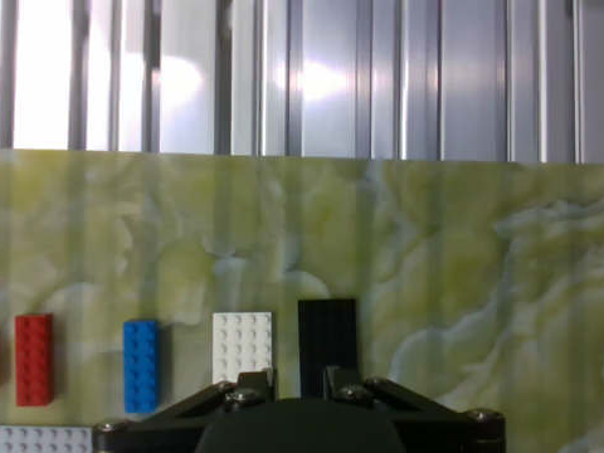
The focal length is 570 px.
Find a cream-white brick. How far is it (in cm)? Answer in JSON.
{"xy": [243, 346], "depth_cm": 31.2}
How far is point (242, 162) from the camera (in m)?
0.319
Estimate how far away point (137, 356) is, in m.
0.304
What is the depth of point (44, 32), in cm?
32.1
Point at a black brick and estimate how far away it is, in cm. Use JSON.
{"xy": [326, 339], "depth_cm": 31.5}
